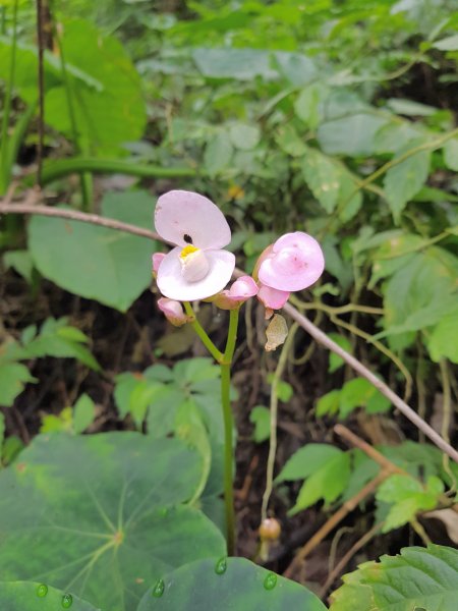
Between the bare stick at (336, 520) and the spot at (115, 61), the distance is 37.5 centimetres.
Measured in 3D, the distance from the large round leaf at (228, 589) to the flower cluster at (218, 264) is 12.6 centimetres.
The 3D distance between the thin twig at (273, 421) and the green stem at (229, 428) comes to 8.3 centimetres.
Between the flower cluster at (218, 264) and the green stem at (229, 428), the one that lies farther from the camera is the green stem.
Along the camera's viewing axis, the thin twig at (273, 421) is 44.7 centimetres out.
